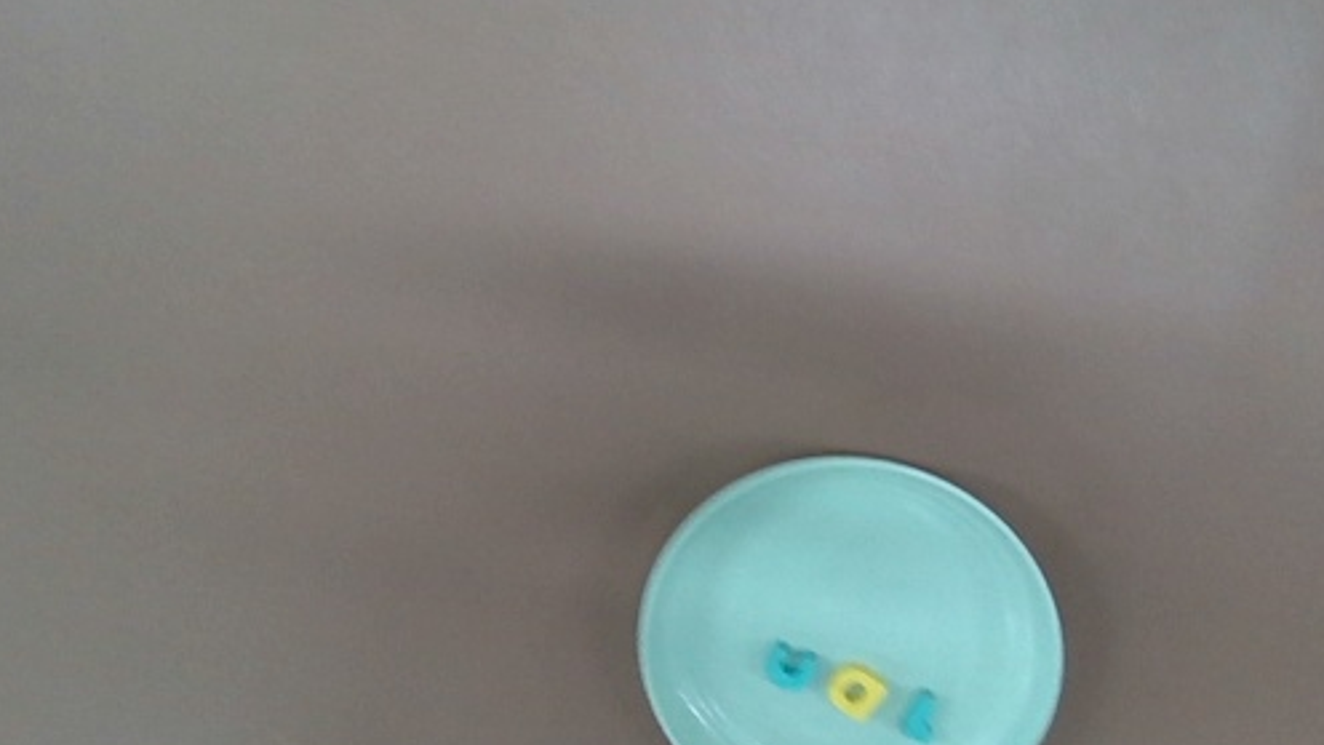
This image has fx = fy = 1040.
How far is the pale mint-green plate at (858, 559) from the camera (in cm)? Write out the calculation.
Actual size ≈ 19.7 cm
Opposite edges: (641, 648), (1061, 648)
Size in pixels = 1061 − 641 = 420 px
Depth = focal length × actual size / size in pixels = 1040 × 19.7 / 420 = 48.8 cm
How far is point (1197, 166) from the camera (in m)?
0.433
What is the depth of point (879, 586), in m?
0.497
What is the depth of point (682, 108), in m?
0.452
